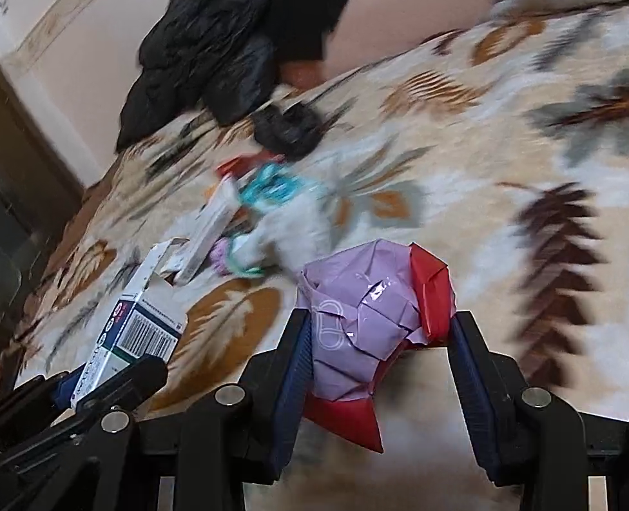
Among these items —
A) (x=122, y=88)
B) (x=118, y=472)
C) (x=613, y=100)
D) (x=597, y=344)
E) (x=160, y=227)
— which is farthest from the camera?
(x=122, y=88)

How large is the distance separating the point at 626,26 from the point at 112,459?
2.009ft

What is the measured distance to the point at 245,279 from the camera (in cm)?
35.4

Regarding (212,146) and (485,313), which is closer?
(485,313)

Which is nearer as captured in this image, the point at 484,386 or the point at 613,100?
the point at 484,386

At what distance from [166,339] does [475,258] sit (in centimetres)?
19.1

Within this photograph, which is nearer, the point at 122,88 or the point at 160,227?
the point at 160,227

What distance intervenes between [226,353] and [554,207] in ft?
0.85

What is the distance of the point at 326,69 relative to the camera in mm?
692

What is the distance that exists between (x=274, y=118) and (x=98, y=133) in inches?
40.62

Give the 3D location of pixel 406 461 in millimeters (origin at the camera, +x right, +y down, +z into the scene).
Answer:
(43, 107, 180)

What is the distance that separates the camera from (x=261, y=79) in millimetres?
680

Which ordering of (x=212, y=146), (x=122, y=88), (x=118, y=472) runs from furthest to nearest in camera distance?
1. (x=122, y=88)
2. (x=212, y=146)
3. (x=118, y=472)

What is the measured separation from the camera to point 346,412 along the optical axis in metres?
0.12

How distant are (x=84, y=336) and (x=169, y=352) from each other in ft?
1.07

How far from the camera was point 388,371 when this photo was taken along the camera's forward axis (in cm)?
21.6

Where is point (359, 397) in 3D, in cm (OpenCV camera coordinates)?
(1.3, 4.7, 12.3)

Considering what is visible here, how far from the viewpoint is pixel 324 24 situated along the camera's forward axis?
0.64 meters

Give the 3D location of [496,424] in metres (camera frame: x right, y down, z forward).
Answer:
(0.037, 0.037, 0.072)

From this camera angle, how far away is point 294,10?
650mm

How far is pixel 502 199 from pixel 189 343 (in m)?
0.28

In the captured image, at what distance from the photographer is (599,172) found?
22.4 centimetres

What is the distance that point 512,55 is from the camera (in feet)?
1.33
